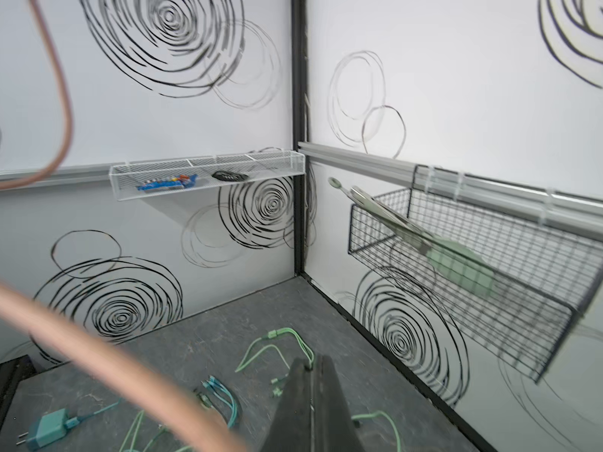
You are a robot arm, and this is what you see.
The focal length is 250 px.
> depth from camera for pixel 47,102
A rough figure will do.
19 inches
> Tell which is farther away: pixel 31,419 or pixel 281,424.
Pixel 31,419
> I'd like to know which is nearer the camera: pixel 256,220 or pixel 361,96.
Pixel 361,96
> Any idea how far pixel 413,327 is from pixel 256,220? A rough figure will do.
21 inches
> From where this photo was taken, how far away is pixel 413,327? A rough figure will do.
23 inches
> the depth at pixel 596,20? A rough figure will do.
10 inches
